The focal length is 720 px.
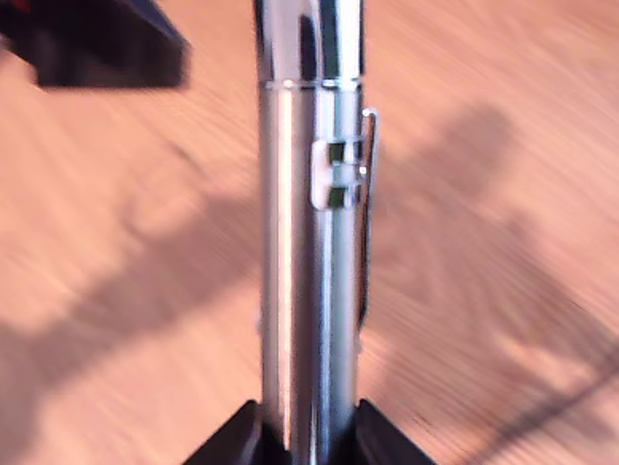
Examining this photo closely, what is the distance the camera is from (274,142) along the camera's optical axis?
0.11 metres

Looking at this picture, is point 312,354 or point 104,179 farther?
point 104,179

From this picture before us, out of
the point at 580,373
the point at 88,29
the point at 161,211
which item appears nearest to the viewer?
the point at 88,29

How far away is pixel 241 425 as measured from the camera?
0.381 ft

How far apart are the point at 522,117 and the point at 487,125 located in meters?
0.02

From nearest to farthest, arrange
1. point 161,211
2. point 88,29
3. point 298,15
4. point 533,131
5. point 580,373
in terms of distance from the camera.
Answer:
point 298,15 → point 88,29 → point 580,373 → point 533,131 → point 161,211

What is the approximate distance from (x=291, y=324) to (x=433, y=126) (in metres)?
0.34

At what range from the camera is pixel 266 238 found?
11.4 centimetres

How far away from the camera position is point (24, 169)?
1.774ft

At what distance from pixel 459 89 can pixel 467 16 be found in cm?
5.9

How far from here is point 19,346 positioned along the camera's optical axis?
0.46 m

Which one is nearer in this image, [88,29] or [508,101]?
[88,29]

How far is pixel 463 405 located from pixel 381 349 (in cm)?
5.2

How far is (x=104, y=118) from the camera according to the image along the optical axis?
0.54 metres

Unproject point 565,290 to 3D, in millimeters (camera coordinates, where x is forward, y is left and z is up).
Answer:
(360, -126, -29)

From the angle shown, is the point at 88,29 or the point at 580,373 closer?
the point at 88,29

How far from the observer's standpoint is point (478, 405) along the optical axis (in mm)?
345

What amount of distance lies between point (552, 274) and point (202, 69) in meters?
0.29

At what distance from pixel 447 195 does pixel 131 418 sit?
0.22 metres

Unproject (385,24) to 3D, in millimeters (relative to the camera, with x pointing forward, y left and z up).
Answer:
(492, -51, 138)

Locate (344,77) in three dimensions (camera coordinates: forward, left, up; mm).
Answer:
(108, -5, 23)

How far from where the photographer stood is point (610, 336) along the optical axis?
1.122 ft

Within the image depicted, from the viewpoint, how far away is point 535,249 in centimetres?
37.6
